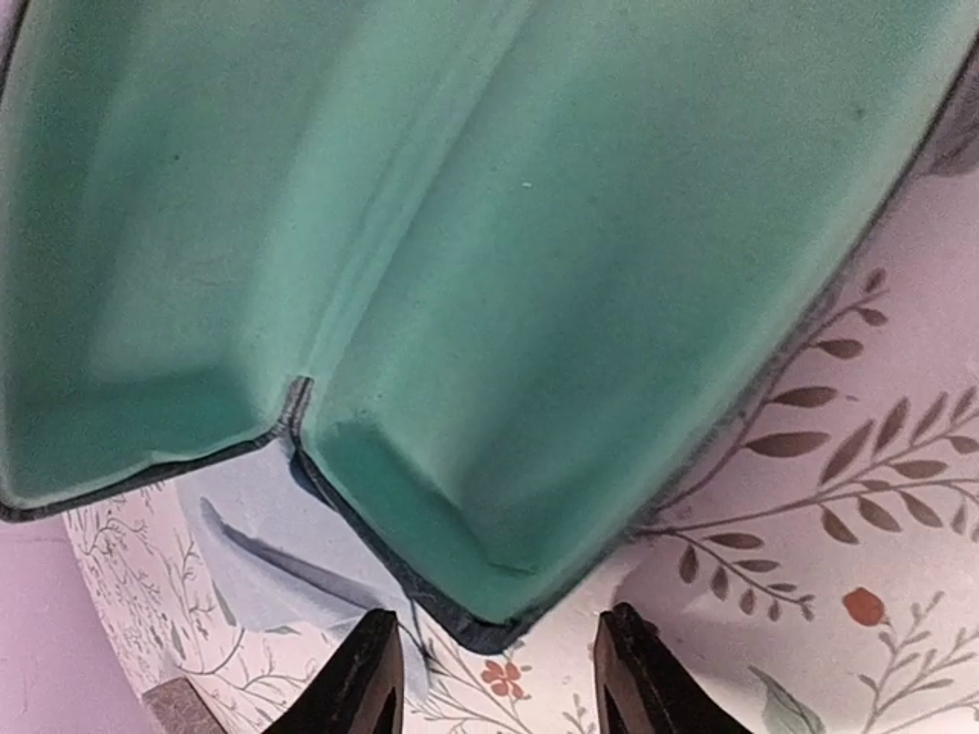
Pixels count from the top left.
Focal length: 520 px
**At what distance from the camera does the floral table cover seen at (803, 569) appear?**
7.4 centimetres

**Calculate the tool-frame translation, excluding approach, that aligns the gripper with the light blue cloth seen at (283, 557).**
left: 6.8 centimetres / down: 3.3 centimetres

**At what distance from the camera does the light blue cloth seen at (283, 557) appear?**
15.0 centimetres

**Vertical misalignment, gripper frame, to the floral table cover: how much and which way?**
up: 2.4 centimetres

